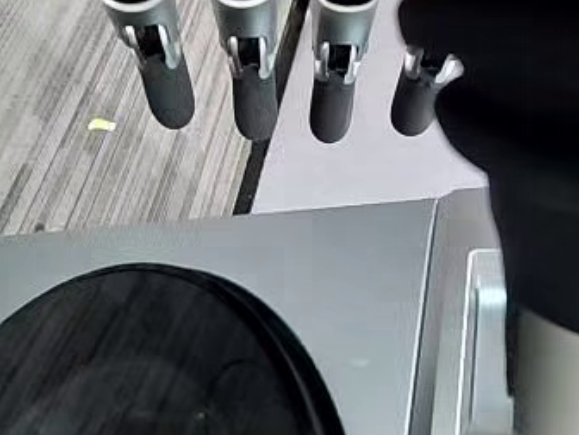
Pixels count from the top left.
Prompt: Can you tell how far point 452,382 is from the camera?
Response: Somewhere near 309 mm.

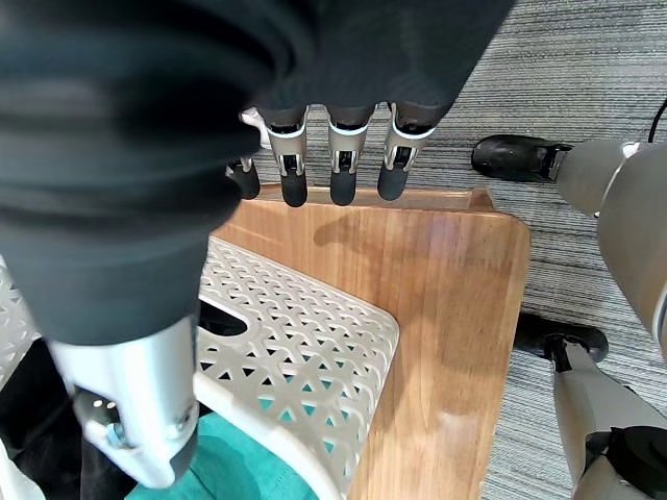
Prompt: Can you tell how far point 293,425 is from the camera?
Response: Somewhere near 126 mm.

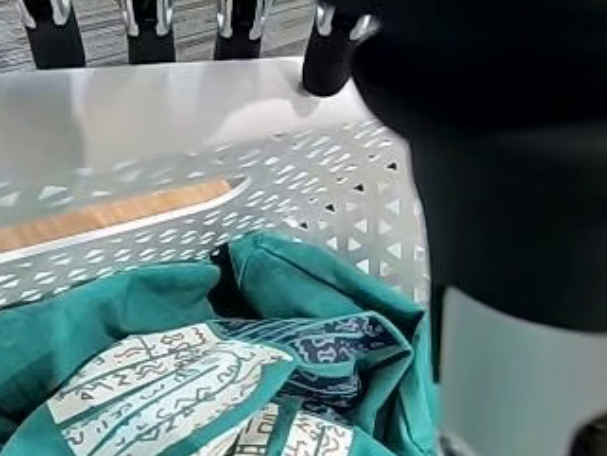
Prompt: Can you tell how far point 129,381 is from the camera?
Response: Somewhere near 207 mm.

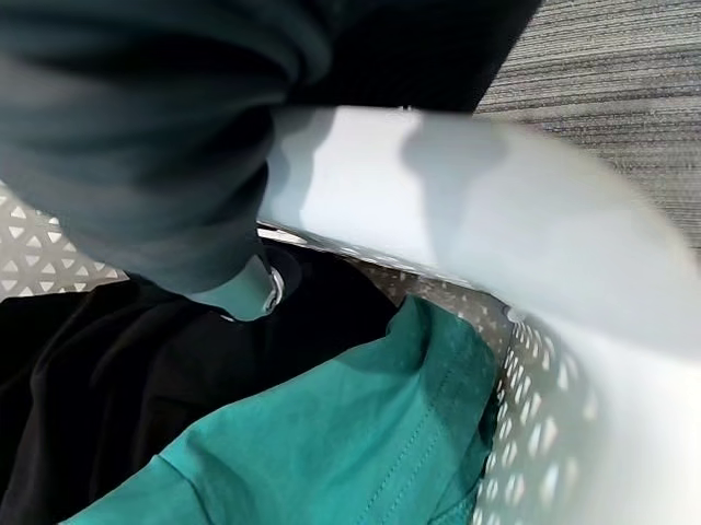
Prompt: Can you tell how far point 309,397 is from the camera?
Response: Somewhere near 143 mm.

